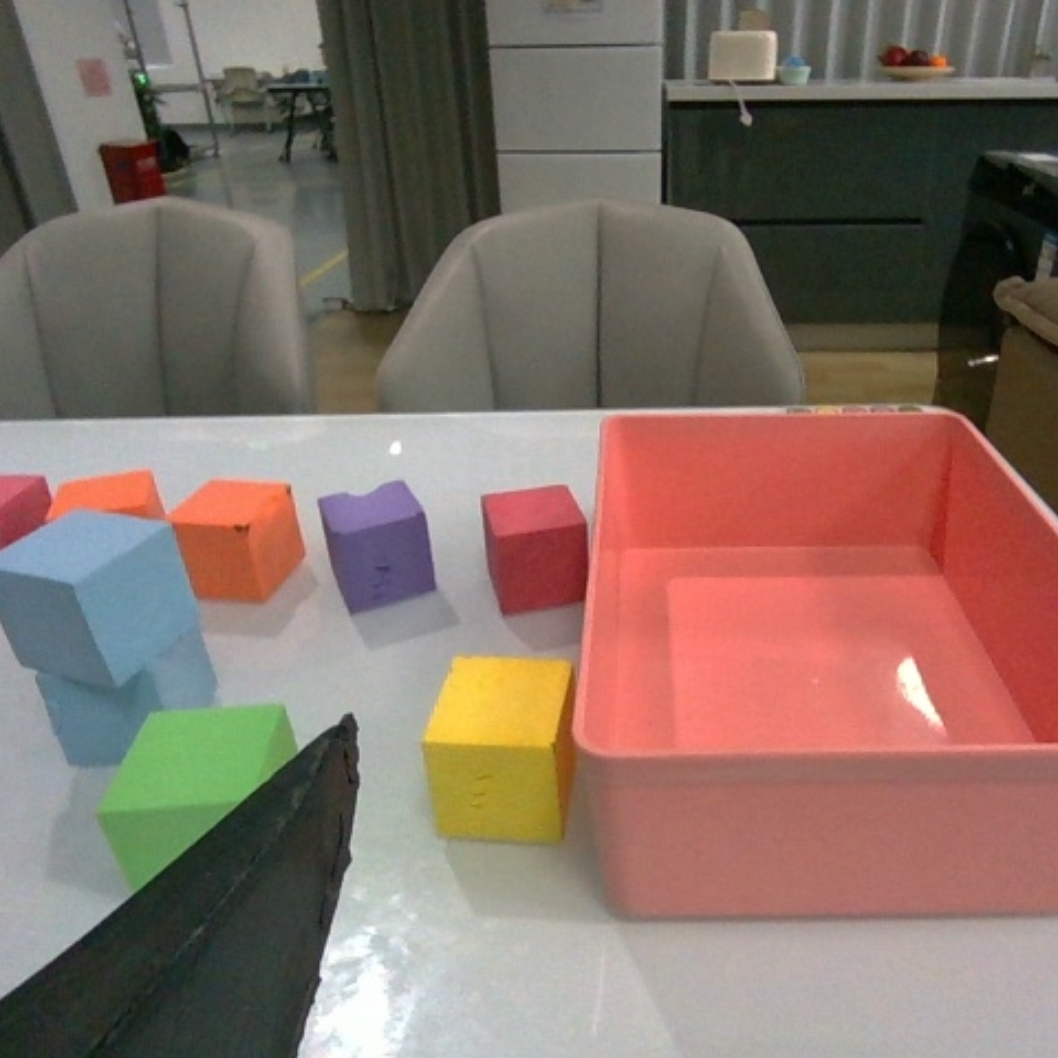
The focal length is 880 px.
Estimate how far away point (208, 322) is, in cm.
105.4
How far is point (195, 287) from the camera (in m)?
1.048
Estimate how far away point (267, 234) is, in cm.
103.7
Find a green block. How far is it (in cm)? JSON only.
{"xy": [195, 761], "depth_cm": 37.8}
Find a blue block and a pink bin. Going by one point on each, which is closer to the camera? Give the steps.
Blue block: at (91, 594), depth ~ 40.3 cm
Pink bin: at (856, 651), depth ~ 54.3 cm
Depths: 40.3 < 54.3
Answer: blue block
